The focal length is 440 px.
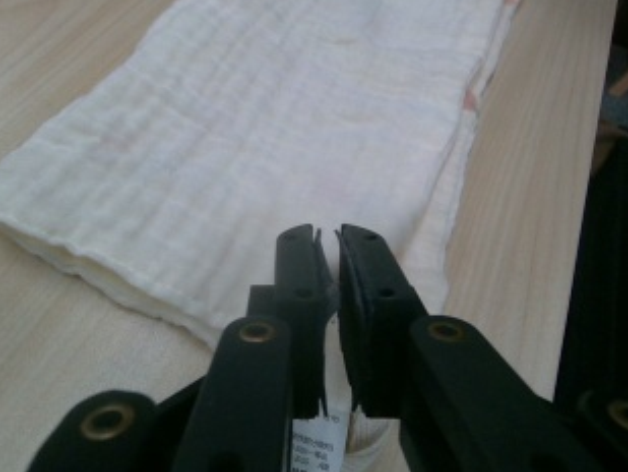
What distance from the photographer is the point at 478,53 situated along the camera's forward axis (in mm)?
224

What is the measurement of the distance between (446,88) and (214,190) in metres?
0.12

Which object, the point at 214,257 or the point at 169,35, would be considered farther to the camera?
the point at 169,35

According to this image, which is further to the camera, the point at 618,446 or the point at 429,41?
the point at 429,41

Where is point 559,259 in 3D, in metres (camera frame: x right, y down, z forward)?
(0.094, 0.009, 0.175)

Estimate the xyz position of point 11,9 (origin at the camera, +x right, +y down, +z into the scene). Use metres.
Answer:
(-0.128, -0.096, 0.176)

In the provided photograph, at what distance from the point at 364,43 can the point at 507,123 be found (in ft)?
0.25

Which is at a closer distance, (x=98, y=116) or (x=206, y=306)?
(x=206, y=306)

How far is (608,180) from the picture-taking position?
262mm

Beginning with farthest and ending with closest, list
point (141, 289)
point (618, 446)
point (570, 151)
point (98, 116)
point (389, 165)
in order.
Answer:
point (570, 151) > point (389, 165) > point (98, 116) > point (141, 289) > point (618, 446)

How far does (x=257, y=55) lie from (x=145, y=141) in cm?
6.7

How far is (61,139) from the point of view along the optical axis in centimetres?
14.9

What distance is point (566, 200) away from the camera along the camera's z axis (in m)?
0.19

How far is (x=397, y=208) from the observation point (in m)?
0.17

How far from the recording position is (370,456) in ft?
0.41

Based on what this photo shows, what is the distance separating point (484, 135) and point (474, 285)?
0.07 m

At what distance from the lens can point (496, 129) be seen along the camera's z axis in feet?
0.66

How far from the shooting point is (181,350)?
129 mm

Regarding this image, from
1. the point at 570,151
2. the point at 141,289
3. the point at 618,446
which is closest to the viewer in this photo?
the point at 618,446

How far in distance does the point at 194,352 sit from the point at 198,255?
32 mm

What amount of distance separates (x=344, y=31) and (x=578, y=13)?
0.15 meters

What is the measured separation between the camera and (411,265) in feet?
0.52

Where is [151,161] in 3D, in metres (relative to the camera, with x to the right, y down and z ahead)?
(-0.059, -0.027, 0.155)
